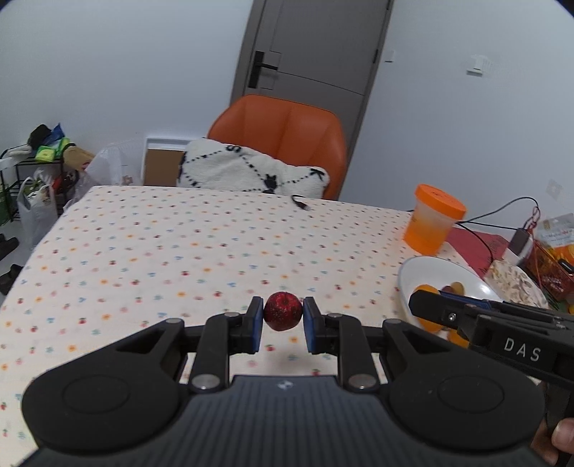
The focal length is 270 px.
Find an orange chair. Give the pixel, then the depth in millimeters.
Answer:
(287, 132), 899 millimeters

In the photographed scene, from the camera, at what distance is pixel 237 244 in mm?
348

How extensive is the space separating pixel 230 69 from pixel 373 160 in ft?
3.42

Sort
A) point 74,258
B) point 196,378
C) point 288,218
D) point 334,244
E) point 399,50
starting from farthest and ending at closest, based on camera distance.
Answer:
point 399,50 → point 288,218 → point 334,244 → point 74,258 → point 196,378

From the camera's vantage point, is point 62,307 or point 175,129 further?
point 175,129

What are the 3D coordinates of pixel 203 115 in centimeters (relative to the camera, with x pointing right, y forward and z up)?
(-49.2, 145.0, 75.6)

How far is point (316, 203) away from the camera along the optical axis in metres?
0.52

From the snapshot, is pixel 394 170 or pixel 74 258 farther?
pixel 394 170

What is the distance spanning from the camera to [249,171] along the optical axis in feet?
2.63

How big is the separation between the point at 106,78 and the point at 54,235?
149.2 cm

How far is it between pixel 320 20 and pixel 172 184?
1.39 metres

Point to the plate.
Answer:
[434,269]

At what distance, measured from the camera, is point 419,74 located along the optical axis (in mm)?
1115

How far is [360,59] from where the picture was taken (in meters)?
1.43

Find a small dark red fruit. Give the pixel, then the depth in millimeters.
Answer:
(283,310), 146 millimeters

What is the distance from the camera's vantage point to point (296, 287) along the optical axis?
11.90 inches

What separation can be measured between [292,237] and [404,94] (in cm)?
136.7

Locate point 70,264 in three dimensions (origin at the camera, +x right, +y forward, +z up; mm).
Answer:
(-249, 236, -28)

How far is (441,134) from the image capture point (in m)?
1.04

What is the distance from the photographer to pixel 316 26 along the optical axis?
1.25 metres

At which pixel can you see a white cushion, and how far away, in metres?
(250, 168), 0.804 metres
